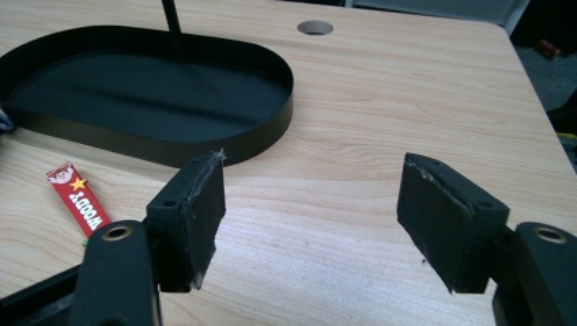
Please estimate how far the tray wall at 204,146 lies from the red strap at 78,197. Measured point to point, the tray wall at 204,146 and the red strap at 78,197 are 9 cm apart.
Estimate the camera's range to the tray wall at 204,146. In camera coordinates, the tray wall at 204,146 has a depth of 21 cm.
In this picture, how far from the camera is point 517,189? The estimated depth of point 517,189 from the camera is 22 cm.
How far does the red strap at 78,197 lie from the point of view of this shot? The red strap at 78,197 lies at roughly 20 cm from the camera.
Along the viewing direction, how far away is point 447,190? Point 447,190 lies at roughly 8 cm from the camera.
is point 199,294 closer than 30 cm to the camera yes
